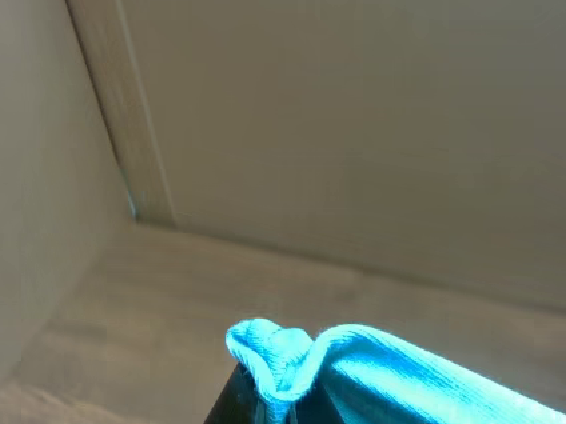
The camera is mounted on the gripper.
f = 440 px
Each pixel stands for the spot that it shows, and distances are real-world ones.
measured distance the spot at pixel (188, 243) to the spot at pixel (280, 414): 83.6 cm
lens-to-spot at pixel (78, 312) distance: 75.3 cm
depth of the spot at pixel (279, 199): 74.6 cm
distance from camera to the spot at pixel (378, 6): 47.7 cm
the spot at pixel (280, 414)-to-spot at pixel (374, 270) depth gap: 74.8 cm
